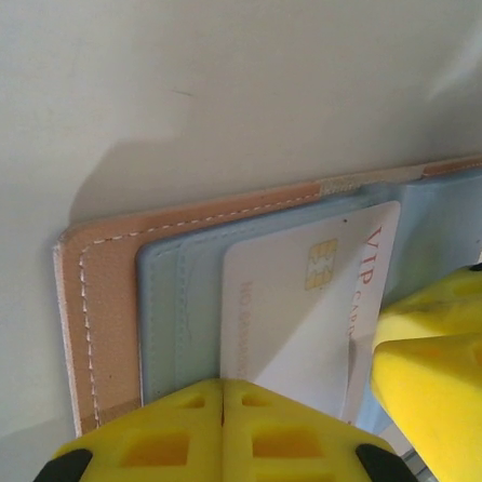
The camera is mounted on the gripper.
Query: Robot, how far up or down in your own frame do you need to shift to line up with the flat tan-pink leather card holder near <103, 309>?
Result: up: 0.032 m
Query: Compared with the jaws, is the flat tan-pink leather card holder near <103, 309> on the left or the right?
Result: left
